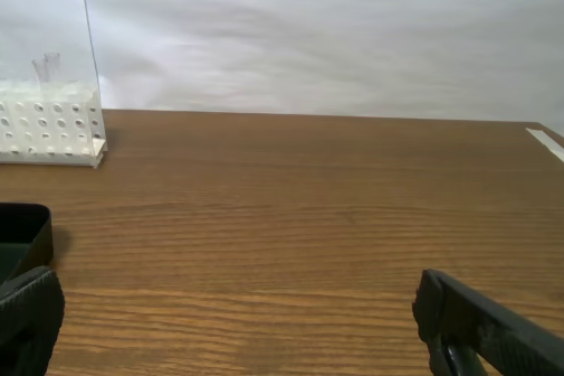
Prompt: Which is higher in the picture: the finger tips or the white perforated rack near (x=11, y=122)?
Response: The white perforated rack near (x=11, y=122) is higher in the picture.

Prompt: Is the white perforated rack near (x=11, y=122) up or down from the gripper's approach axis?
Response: The gripper should go down.

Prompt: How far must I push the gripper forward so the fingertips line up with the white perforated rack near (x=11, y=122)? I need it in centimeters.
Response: It's 33.0cm.

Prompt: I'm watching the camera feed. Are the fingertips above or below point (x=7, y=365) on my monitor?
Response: The fingertips appear above point (x=7, y=365) in the frame.

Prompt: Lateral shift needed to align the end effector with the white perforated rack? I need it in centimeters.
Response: Just about 27.2cm to the left.

